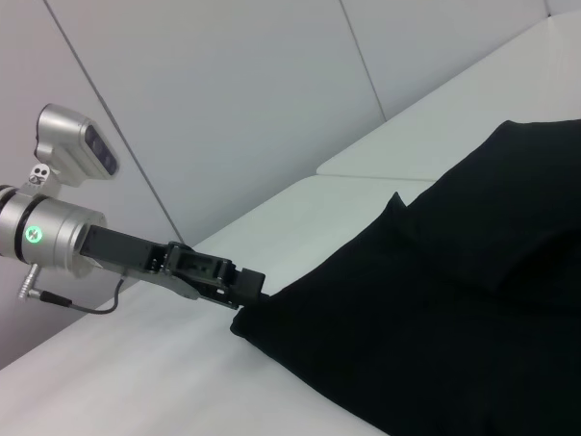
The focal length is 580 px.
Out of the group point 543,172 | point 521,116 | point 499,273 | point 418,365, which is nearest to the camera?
point 418,365

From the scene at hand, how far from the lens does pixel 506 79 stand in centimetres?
86.8

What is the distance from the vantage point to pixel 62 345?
689 millimetres

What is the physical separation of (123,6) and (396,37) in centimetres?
43.1

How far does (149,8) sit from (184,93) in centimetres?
11.7

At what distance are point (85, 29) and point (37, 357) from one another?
40.9cm

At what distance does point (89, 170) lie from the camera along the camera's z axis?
0.515 m

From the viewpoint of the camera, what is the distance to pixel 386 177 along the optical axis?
28.42 inches

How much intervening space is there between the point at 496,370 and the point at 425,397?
45 mm

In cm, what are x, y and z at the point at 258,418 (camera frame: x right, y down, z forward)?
(-2.2, 13.8, 40.3)

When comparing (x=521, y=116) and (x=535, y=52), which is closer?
(x=521, y=116)

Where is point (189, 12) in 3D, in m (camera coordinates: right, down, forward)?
(-0.137, -0.281, 0.804)

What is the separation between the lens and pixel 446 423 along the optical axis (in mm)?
322

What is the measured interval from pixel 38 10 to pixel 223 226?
37.1cm

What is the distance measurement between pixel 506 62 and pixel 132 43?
0.589 metres

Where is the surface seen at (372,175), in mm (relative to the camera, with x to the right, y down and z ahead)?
(106, -55, 750)

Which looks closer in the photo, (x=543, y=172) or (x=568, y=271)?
(x=568, y=271)

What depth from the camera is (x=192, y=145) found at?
0.838 m

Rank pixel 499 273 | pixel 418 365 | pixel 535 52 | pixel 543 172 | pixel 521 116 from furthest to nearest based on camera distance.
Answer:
pixel 535 52 → pixel 521 116 → pixel 543 172 → pixel 499 273 → pixel 418 365

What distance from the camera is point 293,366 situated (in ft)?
1.416

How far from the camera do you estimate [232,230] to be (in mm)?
796

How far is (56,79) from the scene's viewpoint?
750mm

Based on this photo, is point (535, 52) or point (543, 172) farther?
point (535, 52)
